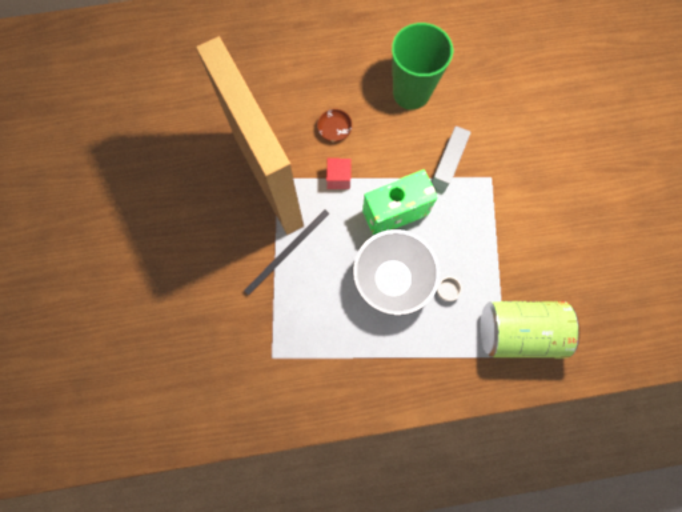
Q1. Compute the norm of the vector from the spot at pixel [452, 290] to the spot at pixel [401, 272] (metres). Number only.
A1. 0.08

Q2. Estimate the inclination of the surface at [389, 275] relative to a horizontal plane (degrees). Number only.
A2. 0

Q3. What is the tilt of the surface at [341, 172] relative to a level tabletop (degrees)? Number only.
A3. 1

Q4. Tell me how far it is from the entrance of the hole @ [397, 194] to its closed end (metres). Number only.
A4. 0.03

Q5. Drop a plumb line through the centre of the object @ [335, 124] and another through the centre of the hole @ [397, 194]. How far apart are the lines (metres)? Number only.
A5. 0.16

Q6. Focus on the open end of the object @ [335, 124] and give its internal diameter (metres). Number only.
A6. 0.05

